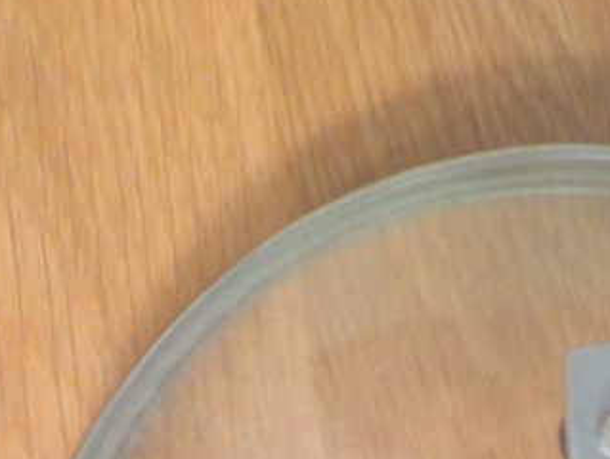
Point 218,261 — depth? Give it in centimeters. 18.4 centimeters
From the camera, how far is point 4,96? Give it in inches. 7.2 inches
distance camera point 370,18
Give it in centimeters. 18.1 centimeters
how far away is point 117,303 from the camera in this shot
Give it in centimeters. 18.4 centimeters
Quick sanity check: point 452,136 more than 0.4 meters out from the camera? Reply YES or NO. NO
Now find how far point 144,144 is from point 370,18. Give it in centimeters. 4.0 centimeters
